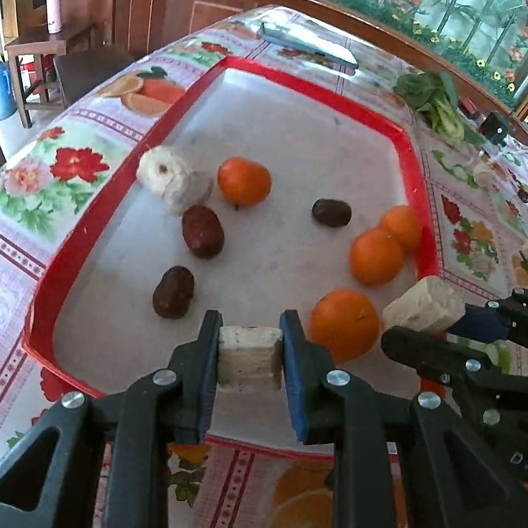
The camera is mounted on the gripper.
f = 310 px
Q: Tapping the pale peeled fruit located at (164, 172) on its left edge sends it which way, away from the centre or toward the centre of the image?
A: toward the centre
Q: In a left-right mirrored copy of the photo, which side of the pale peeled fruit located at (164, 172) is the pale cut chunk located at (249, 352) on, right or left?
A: left
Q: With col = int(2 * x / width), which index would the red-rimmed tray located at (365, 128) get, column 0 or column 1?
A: column 1
